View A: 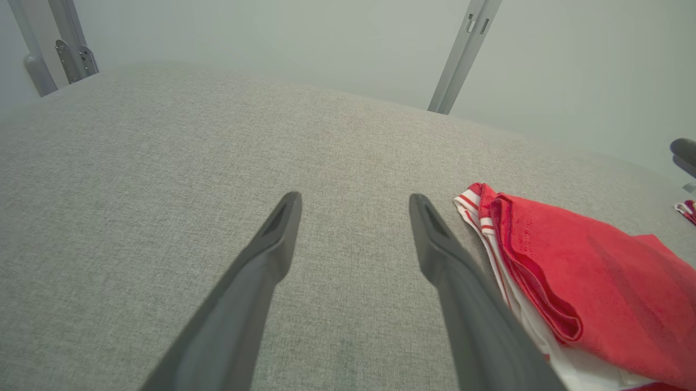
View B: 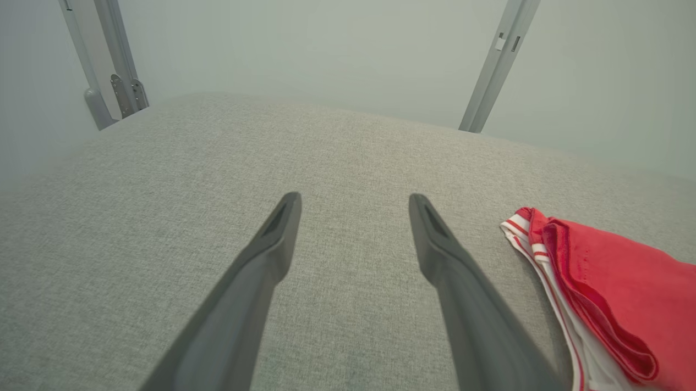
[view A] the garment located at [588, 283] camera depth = 0.186 metres
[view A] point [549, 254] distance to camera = 0.196 metres
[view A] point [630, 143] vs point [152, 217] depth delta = 0.609 metres
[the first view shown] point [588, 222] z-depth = 0.220 metres
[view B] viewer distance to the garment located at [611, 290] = 0.177 metres
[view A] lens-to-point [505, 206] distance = 0.216 metres
